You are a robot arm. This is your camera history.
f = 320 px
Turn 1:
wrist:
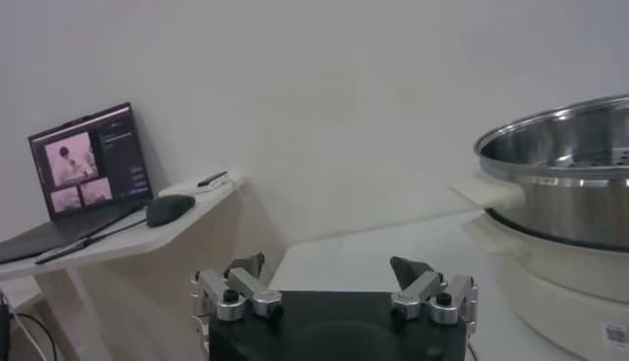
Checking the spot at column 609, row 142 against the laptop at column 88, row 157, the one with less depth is the spot at column 609, row 142.
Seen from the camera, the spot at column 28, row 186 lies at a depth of 0.94 m.
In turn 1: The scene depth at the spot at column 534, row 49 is 0.62 m.
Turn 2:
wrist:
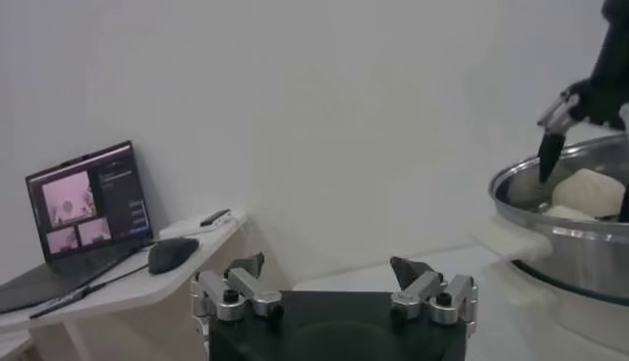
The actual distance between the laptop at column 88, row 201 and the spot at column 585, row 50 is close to 1.14 m.
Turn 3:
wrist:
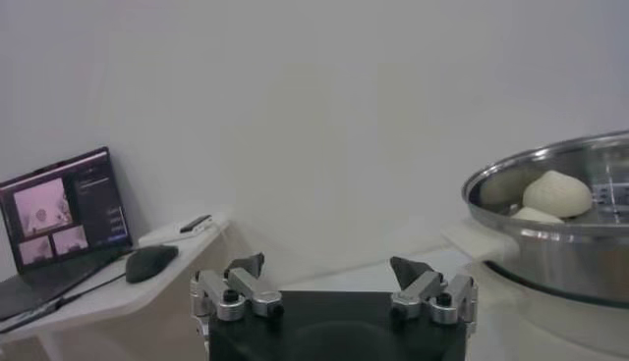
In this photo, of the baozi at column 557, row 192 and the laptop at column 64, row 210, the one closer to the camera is the baozi.
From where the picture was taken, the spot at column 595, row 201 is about 0.43 m away.
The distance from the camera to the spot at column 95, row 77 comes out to 0.76 m.
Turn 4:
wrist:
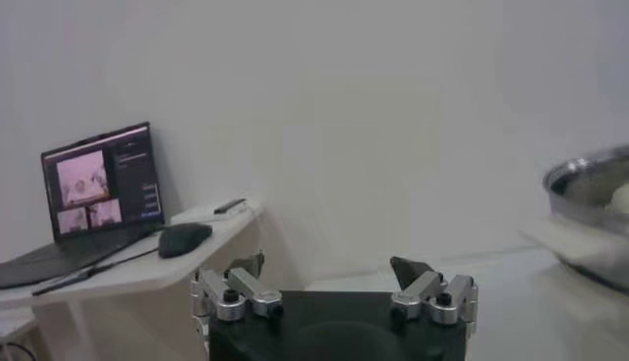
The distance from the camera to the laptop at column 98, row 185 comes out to 0.80 m.
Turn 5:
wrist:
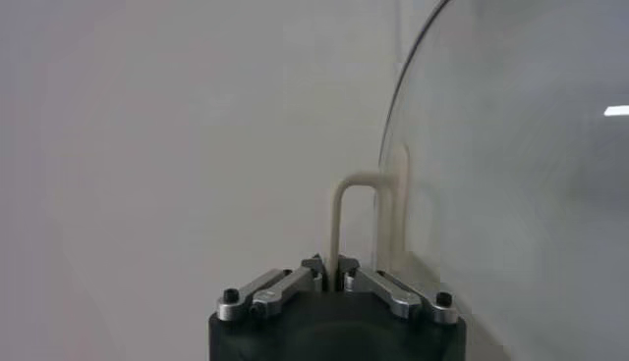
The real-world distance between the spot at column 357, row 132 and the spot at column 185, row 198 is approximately 0.36 m.
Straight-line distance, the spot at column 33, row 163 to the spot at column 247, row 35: 0.48 m.
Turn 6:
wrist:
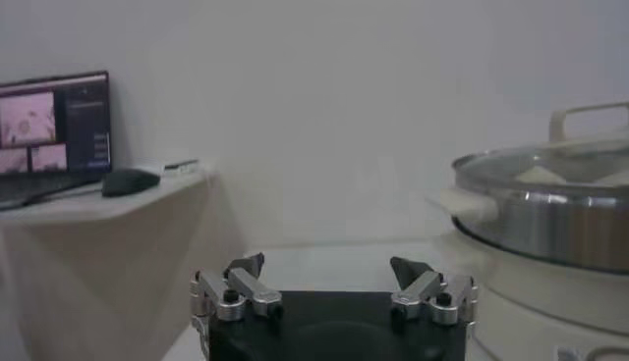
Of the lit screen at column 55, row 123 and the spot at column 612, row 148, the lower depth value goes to the spot at column 612, row 148.
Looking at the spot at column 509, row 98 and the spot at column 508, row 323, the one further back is the spot at column 509, row 98.
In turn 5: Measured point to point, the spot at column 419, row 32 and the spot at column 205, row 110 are 0.39 m apart.
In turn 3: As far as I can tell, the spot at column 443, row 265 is 0.66 m from the camera.
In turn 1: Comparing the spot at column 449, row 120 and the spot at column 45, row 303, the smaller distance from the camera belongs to the spot at column 449, row 120.
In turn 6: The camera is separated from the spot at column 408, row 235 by 0.74 m.
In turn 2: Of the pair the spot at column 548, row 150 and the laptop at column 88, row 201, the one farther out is the laptop at column 88, row 201.
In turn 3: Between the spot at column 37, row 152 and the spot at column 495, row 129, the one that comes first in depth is the spot at column 495, row 129.
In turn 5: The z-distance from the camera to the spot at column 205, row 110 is 0.60 m.
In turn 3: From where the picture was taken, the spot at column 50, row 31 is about 0.75 m away.
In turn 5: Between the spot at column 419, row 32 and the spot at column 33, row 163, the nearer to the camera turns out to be the spot at column 419, row 32.
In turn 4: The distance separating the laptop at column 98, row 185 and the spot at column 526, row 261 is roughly 0.97 m.
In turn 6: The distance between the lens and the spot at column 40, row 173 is 0.78 m.
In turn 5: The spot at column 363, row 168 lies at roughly 0.62 m from the camera.
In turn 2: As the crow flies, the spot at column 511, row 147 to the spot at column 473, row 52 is 0.21 m.
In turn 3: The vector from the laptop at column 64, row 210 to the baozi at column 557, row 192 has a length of 1.02 m.
